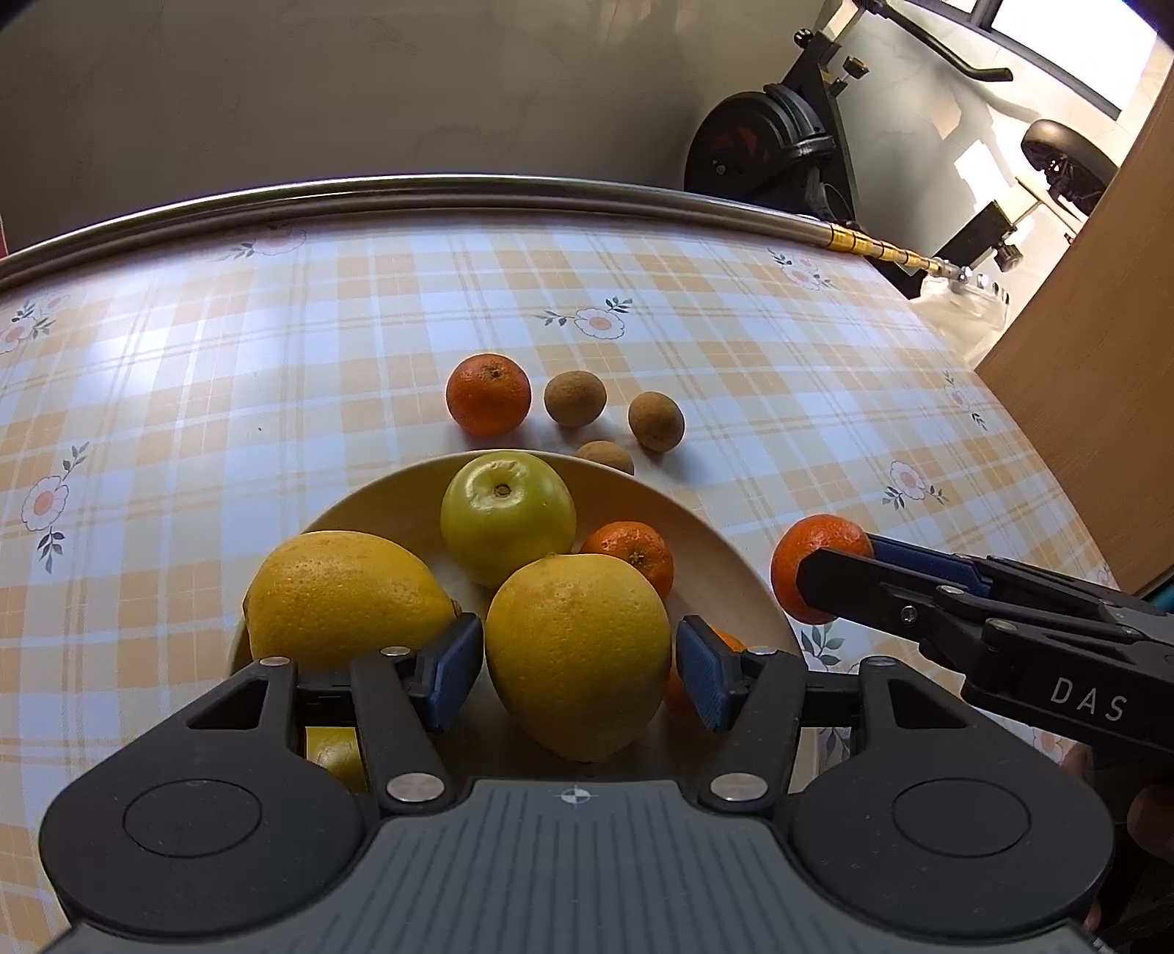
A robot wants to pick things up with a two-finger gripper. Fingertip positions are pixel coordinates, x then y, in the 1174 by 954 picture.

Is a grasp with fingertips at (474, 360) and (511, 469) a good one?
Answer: Yes

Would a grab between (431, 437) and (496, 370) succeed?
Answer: Yes

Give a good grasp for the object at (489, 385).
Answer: [[426, 451], [535, 376]]

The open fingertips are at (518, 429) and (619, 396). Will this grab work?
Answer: No

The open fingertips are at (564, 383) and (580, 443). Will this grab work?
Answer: Yes

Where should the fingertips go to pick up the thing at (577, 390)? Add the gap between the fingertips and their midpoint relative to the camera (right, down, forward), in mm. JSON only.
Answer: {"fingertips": [[559, 367], [582, 463]], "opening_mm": 62, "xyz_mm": [-4, -40, 259]}

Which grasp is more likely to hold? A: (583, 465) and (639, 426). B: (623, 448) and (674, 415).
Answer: B

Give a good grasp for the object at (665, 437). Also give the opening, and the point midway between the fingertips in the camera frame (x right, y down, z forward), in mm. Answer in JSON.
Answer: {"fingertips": [[602, 389], [706, 471]], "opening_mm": 66, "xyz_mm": [37, -33, 266]}

